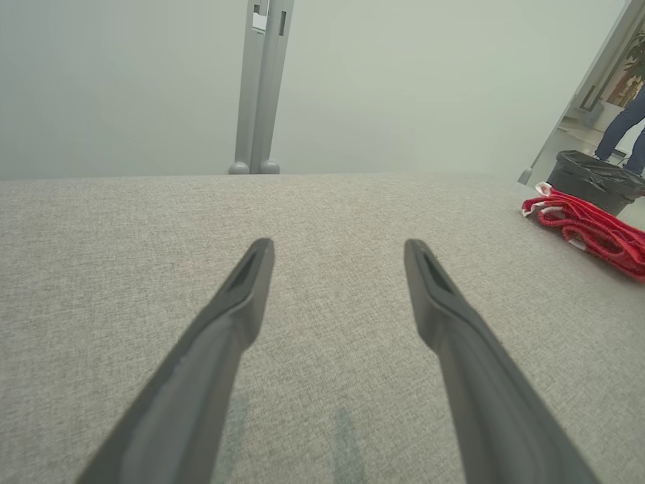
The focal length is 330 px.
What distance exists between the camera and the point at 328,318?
0.190 metres

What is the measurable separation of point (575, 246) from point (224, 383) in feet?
1.387

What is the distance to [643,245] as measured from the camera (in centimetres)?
30.2

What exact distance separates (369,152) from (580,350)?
2.057ft

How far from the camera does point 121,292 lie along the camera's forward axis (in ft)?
0.571

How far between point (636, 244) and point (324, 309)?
0.326 m

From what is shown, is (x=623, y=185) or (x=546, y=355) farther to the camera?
(x=623, y=185)

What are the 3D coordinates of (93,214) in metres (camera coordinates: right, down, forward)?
(-0.156, -0.019, 0.223)

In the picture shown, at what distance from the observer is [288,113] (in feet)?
2.052

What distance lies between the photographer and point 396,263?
24.9 centimetres

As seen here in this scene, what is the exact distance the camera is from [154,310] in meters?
0.170

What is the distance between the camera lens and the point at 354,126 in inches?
27.92

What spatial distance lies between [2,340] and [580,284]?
1.329 feet

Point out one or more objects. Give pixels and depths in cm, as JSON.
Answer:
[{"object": "garment", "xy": [610, 236], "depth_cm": 32.1}]

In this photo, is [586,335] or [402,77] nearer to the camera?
[586,335]

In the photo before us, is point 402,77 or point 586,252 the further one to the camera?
point 402,77

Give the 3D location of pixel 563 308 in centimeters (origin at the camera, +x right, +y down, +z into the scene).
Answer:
(19.1, 5.3, 25.5)

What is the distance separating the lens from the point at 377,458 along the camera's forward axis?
138 millimetres
